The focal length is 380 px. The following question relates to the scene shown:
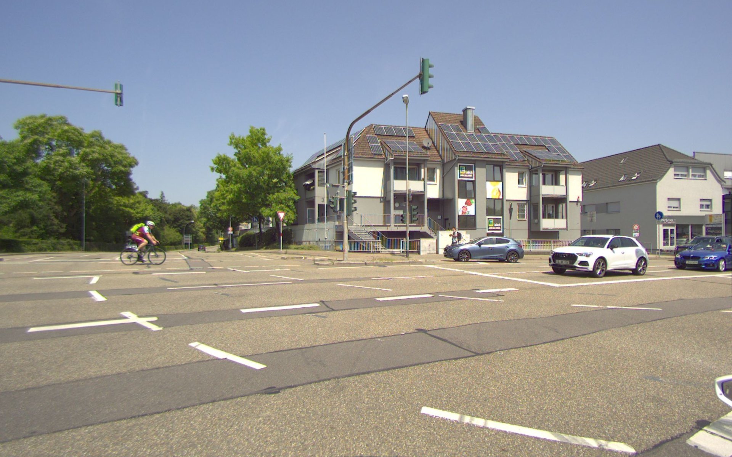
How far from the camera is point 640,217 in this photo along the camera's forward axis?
42595 millimetres

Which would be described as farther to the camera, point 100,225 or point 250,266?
point 100,225

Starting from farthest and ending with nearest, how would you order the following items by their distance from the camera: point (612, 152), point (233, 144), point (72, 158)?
point (612, 152)
point (72, 158)
point (233, 144)

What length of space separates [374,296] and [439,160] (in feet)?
91.2

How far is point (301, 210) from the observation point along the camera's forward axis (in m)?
38.7

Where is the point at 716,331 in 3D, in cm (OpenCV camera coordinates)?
(555, 153, 598)

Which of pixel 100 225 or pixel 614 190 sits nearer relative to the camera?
pixel 614 190

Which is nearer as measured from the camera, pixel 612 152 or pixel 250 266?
pixel 250 266

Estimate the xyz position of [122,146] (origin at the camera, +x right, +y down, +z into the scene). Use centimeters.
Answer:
(-3603, -1189, 5498)

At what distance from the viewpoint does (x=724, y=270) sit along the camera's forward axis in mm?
16424

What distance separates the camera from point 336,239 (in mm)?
31105

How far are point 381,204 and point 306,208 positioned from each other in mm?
9460

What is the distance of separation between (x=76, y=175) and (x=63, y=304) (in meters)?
54.5

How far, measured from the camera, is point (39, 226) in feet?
139

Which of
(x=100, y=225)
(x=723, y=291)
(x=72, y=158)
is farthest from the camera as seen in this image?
(x=100, y=225)

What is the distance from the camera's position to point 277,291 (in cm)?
864

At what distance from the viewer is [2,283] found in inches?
353

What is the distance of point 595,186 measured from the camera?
4836cm

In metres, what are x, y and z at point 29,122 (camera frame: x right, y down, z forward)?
(-40.97, -12.65, 45.40)

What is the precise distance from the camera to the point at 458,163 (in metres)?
32.6

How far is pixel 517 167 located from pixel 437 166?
28.4 feet

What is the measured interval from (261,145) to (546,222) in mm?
27331

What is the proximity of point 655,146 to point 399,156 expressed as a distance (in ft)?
113
